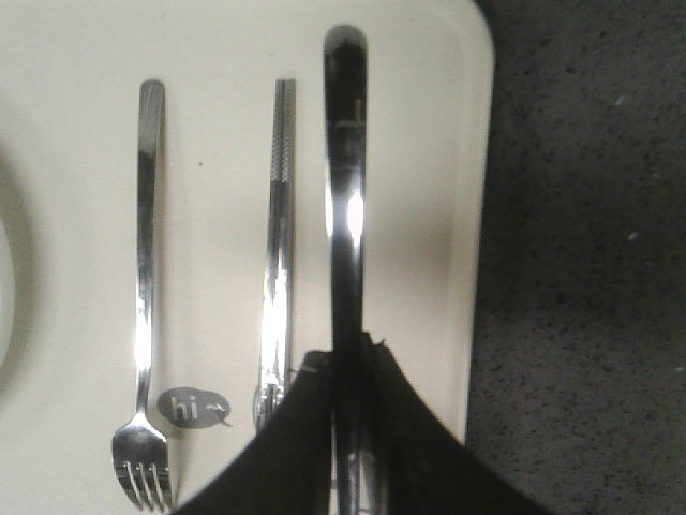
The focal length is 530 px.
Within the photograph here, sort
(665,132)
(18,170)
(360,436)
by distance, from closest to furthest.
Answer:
(360,436)
(665,132)
(18,170)

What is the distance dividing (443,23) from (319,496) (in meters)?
0.182

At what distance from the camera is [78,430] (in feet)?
0.766

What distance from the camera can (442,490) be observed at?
65 mm

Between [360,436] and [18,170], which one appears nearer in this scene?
[360,436]

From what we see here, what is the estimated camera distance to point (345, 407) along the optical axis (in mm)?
104

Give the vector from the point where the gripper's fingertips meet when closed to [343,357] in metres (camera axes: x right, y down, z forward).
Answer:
(-0.002, -0.010, -0.012)

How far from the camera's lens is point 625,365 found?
0.208 m

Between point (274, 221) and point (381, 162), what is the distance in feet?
0.160

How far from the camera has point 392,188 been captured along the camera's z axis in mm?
210

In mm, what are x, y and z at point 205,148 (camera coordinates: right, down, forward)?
(-55, -39, 216)

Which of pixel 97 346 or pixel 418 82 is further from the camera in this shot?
pixel 97 346

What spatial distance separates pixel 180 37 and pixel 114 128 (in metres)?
0.046

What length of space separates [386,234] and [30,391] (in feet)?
0.558

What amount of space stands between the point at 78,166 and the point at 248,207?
0.241 ft

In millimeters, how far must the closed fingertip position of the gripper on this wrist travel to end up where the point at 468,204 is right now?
108

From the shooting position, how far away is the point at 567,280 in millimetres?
207

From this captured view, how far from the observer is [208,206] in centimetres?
21.8

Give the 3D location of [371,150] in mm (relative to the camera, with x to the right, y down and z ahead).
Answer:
(13, -37, 210)

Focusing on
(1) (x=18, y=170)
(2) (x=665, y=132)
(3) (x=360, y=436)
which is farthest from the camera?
(1) (x=18, y=170)

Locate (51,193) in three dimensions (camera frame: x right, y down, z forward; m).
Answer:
(-0.121, -0.022, 0.224)

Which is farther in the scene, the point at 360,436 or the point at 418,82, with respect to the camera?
the point at 418,82

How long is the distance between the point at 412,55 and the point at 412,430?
16.2 cm

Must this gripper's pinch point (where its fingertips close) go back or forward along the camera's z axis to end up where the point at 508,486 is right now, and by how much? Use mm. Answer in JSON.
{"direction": "back", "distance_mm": 51}

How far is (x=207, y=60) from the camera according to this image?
21.3 centimetres

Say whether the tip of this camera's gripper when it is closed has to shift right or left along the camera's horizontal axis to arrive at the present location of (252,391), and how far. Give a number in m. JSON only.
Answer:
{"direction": "left", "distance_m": 0.040}

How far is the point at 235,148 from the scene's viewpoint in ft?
0.705
